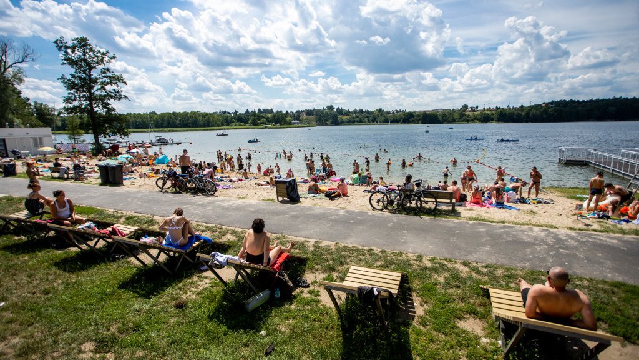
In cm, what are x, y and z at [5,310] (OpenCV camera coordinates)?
(-464, 193, 453)

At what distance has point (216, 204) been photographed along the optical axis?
1108cm

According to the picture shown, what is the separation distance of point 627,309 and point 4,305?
9.30 metres

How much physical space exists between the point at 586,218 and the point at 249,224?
10.3 m

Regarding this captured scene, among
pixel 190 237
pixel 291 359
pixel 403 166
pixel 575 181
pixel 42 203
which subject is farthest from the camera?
pixel 403 166

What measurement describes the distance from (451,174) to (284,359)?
26.6m

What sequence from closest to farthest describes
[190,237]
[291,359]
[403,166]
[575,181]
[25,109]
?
[291,359] → [190,237] → [575,181] → [403,166] → [25,109]

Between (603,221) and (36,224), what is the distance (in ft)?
50.7

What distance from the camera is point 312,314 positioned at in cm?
454

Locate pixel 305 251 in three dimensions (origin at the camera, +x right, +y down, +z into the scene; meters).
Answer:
(-0.31, 1.56, 6.71)

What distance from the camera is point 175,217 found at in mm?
5922

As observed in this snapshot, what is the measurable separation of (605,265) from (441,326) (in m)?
4.16

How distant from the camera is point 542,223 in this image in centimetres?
891

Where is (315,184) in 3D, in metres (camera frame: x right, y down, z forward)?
(-0.19, 0.22, 14.70)

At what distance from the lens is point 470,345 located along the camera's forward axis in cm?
386

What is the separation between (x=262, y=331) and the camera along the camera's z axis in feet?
13.7

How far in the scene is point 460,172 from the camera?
28141 millimetres

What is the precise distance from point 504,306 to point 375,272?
73.2 inches

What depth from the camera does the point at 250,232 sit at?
5285 mm

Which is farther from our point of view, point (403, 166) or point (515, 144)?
point (515, 144)

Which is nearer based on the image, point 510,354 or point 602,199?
point 510,354

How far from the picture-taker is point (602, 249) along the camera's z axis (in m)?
6.61

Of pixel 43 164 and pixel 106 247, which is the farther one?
pixel 43 164
